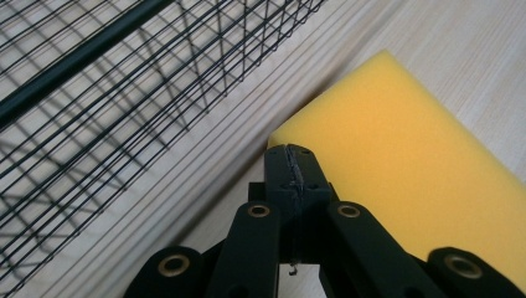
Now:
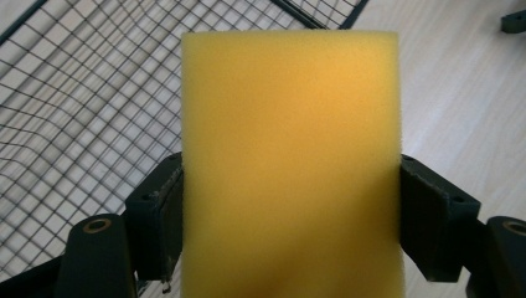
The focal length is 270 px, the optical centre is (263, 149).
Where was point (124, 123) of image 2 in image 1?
[79, 17]
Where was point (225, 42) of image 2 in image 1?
moved
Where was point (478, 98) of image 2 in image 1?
out of view
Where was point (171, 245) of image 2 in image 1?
on the gripper
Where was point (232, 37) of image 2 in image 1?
moved
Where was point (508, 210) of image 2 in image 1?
out of view
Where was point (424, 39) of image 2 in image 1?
out of view
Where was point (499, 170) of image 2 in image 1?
out of view
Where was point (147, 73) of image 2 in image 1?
out of view
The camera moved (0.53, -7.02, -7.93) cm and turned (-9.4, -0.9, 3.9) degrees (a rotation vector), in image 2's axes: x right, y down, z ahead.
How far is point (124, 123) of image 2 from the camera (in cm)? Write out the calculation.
In image 1: (79, 17)
Lens distortion: small
With the camera's turn undone = (79, 17) rotated by (9.4, 0.9, -3.9) degrees = (57, -27)
Shift in y = -27 - 123 = -150 px
Pixels from centre = -27 - 149 = -176 px
Depth = (focal length · move down - pixels from centre · move ahead) / shift = (270 · (-7.02) - (-176) · (-7.93)) / (-150) = (-1895.4 - 1395.68) / (-150) = -3291.08 / (-150) = 21.9 cm
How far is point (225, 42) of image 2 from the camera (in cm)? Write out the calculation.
In image 1: it moved, so can't triangulate
Depth ≈ 7.5 cm
